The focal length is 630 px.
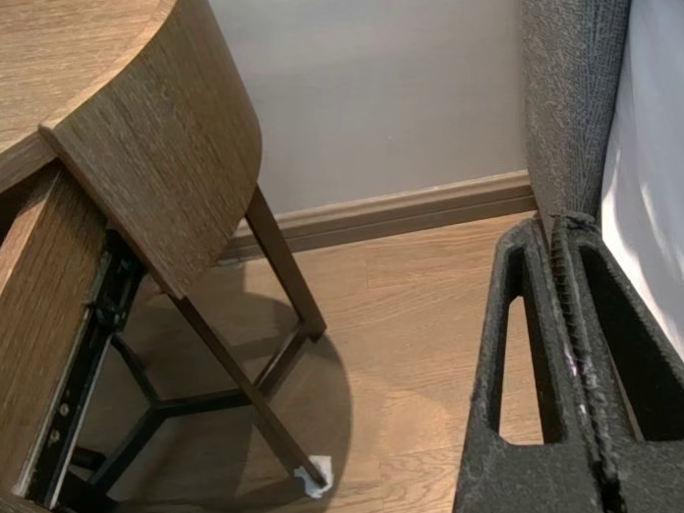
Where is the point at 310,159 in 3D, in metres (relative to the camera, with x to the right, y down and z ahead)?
(-0.043, -0.144, 0.963)

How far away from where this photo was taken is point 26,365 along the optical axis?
1.137 ft

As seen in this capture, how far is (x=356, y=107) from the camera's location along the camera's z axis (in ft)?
2.843

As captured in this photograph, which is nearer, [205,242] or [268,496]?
[205,242]

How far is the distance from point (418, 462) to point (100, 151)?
0.623m

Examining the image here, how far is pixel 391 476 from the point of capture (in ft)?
2.757

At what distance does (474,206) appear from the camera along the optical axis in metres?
1.074

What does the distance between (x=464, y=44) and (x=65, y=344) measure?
57.3 cm

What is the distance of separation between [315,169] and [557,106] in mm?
507

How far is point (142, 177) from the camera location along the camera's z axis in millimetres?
397

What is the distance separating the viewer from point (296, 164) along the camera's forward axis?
972 millimetres

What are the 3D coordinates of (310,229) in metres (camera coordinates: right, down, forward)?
(-0.049, -0.046, 1.114)

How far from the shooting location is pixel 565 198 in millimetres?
595

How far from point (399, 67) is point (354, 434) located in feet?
1.644

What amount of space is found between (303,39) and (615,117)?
433mm

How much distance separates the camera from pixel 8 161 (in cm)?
35.0

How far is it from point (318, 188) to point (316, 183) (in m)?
0.017

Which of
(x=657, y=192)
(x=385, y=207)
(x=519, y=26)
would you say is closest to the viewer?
(x=657, y=192)

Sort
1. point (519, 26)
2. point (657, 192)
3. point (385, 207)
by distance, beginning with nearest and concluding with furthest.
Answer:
point (657, 192), point (519, 26), point (385, 207)

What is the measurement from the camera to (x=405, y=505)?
81.0cm

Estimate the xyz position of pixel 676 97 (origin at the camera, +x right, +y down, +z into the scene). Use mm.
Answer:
(175, -83, 306)

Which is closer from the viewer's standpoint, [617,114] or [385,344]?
[617,114]
